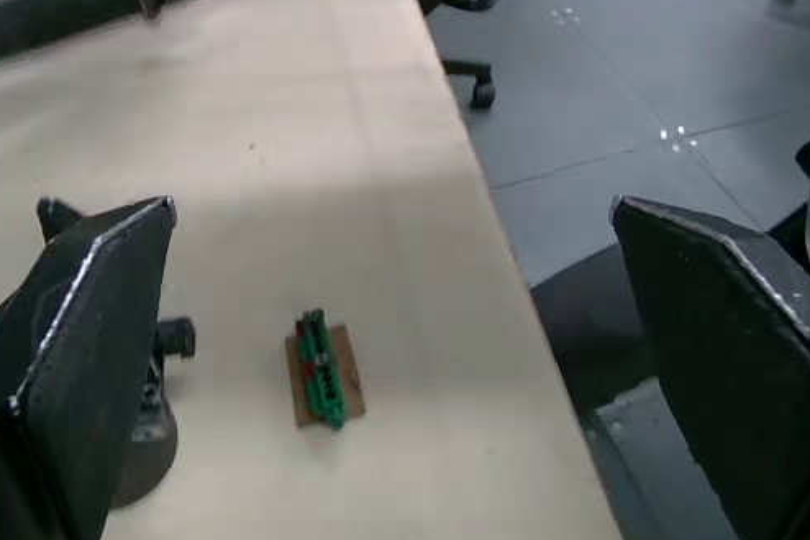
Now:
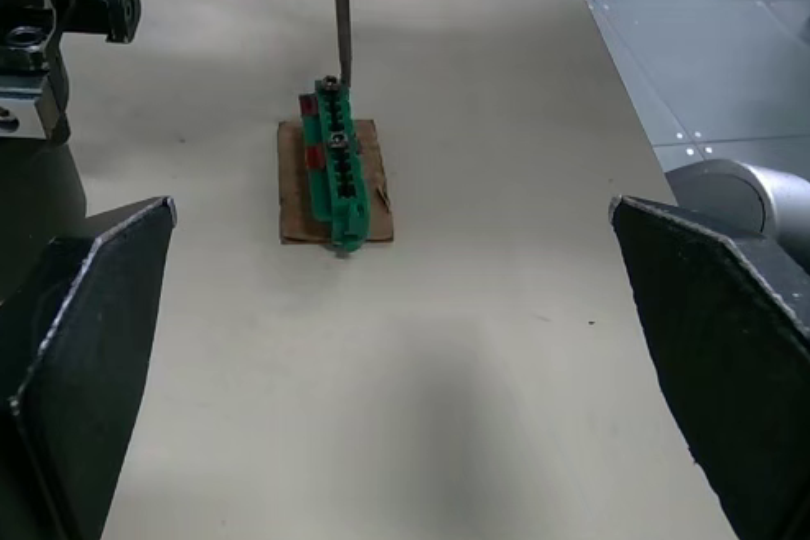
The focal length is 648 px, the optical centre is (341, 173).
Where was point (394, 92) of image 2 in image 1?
[356, 297]
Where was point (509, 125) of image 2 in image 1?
[434, 308]
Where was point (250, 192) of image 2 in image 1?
[273, 395]
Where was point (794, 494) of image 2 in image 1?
on the gripper
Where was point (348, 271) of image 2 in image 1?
[339, 442]
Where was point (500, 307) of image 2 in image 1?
[434, 449]
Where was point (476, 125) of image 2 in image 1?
[412, 313]
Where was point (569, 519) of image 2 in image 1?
out of view
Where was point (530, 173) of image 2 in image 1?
[449, 344]
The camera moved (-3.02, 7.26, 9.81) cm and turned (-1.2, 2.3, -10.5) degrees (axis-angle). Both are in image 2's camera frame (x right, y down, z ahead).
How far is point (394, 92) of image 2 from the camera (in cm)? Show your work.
In image 1: (356, 297)
Lens distortion: small
Corrected for the turn = (356, 297) rotated by (1.2, -2.3, 10.5) degrees = (309, 281)
Disparity in y = 281 - 92 = 189 px
Pixels from centre = 281 - 173 = 108 px
Depth = (focal length * move down - pixels from centre * move ahead) / disparity = (648 * 7.26 - 108 * 9.81) / 189 = (4704.48 - 1059.48) / 189 = 3645 / 189 = 19.3 cm
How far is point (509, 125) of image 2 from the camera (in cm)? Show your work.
In image 1: (434, 308)
Lens distortion: small
Corrected for the turn = (434, 308) rotated by (1.2, -2.3, 10.5) degrees = (383, 306)
Disparity in y = 306 - 125 = 181 px
Pixels from centre = 306 - 173 = 133 px
Depth = (focal length * move down - pixels from centre * move ahead) / disparity = (648 * 7.26 - 133 * 9.81) / 181 = (4704.48 - 1304.73) / 181 = 3399.75 / 181 = 18.8 cm
